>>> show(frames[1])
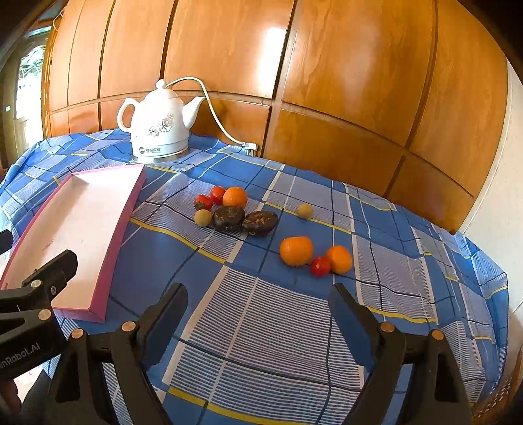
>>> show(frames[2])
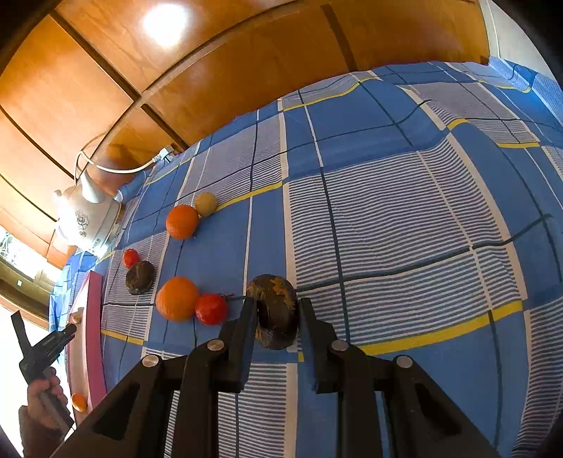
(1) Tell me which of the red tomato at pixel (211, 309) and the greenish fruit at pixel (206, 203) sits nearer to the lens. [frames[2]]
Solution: The red tomato.
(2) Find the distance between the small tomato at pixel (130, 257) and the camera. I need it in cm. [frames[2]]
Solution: 26cm.
